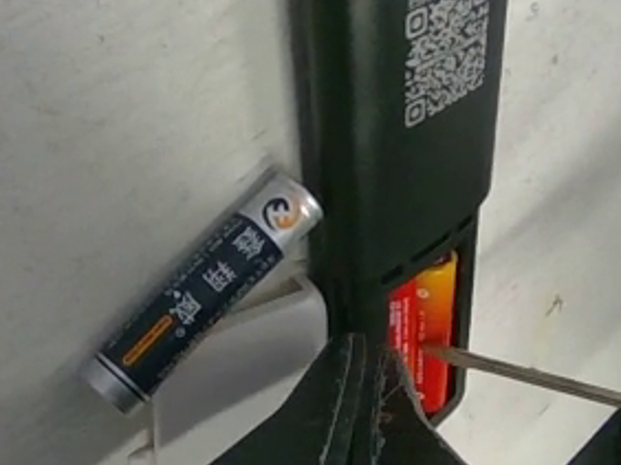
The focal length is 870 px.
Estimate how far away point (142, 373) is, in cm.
12.2
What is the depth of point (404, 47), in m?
0.121
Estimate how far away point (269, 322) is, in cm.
14.2
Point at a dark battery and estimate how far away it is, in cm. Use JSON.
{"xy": [274, 219], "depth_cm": 13.2}
